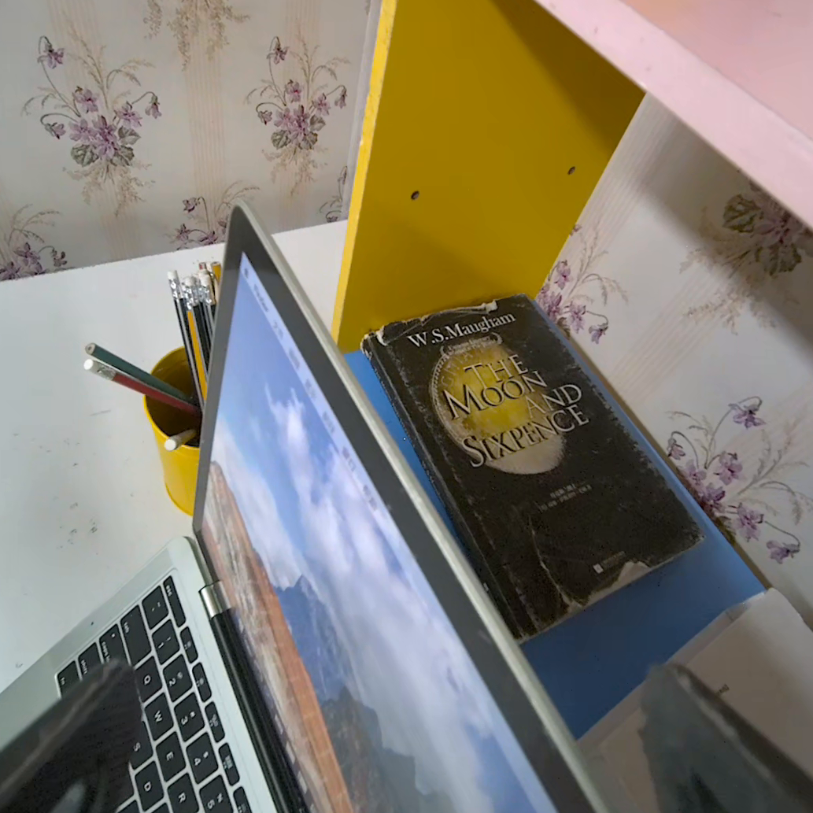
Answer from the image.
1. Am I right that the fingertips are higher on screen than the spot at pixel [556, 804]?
yes
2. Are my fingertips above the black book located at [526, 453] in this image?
no
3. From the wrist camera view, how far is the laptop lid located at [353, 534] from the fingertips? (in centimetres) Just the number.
4.9
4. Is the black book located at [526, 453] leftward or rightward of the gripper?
right
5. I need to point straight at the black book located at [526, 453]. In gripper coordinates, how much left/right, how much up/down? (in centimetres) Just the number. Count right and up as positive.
[9.9, -10.8]
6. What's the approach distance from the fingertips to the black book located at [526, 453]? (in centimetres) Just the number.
24.2
